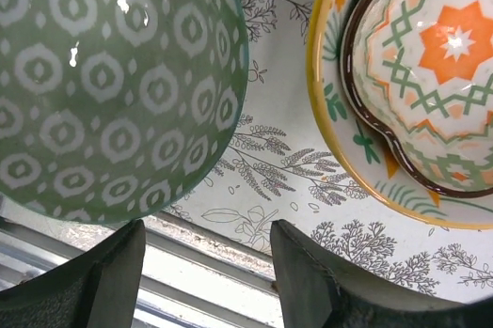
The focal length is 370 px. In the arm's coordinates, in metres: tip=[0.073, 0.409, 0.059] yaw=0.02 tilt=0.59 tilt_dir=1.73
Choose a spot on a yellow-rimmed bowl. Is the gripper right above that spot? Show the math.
Yellow-rimmed bowl: at (364, 155)
Where the gripper would land: (218, 191)
Offset right in the picture: about 0.056 m
Offset up in the picture: about 0.033 m
Picture right, in the arm's axes = (cos(yaw), sin(yaw)) = (cos(0.02), sin(0.02)) = (1.000, 0.020)
Picture up, in the arm's axes = (-sin(yaw), cos(yaw)) = (-0.020, 1.000)
Move = offset right * picture right + offset up * picture up = 0.056 * (1.000, 0.020) + 0.033 * (-0.020, 1.000) = (0.055, 0.034) m
New position = tip + move = (0.073, 0.409) + (0.055, 0.034) = (0.128, 0.443) m
Length of the move = sqrt(0.055^2 + 0.034^2) = 0.065 m
Lined up (within 0.02 m)? 0.065 >= 0.02, so no
